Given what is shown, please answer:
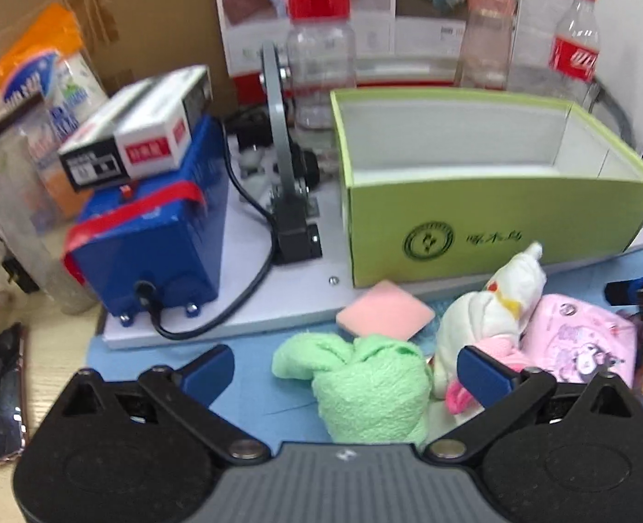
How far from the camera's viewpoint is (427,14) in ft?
1.104

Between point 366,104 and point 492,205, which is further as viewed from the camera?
point 366,104

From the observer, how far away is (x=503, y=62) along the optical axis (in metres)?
0.284

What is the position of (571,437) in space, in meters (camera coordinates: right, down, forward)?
(0.051, 0.037, 0.050)

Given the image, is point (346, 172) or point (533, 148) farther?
point (533, 148)

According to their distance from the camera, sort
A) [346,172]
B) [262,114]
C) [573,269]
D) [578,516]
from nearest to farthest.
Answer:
[578,516]
[346,172]
[573,269]
[262,114]

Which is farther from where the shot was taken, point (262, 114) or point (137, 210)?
point (262, 114)

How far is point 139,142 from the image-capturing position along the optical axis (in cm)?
20.4

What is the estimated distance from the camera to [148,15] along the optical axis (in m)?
0.286

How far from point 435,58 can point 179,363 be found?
1.299 feet

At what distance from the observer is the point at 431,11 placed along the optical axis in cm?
33.2

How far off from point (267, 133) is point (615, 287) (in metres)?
0.377

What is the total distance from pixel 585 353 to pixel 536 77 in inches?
14.99

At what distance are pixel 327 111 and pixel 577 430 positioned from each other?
0.313 meters

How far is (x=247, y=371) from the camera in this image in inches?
8.77

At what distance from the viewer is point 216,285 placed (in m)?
0.248

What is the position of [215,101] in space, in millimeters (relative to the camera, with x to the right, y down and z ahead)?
(-142, -207, 400)

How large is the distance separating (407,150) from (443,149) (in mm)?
40

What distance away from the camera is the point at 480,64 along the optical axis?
28.9cm

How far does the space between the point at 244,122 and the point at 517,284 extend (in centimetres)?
34.7

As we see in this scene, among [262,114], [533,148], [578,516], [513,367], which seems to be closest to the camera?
[578,516]

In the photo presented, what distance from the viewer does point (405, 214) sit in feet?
0.642

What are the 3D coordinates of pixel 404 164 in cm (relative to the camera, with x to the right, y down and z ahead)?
(8.4, -10.0, 33.7)
